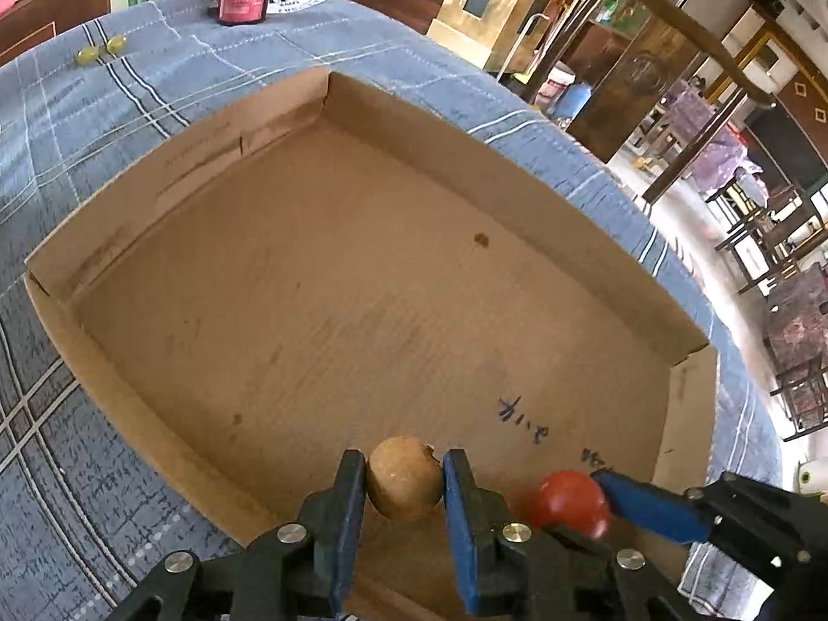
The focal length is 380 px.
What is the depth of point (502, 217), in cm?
20.9
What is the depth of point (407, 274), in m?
0.18
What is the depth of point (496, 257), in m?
0.20
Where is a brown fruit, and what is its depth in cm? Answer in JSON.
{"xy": [405, 479], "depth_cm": 11.0}
